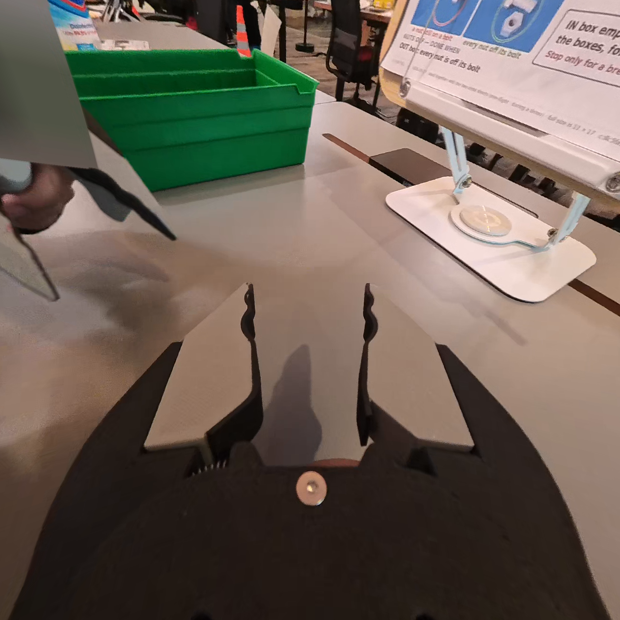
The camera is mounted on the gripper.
- So is pixel <331, 37> further from the camera than 500 cm, would you say?
- No
- So is pixel <615, 517> further from the camera than 10 cm, would you say?
- Yes
- So is pixel <78, 437> further from the camera than 40 cm, would you say?
- No
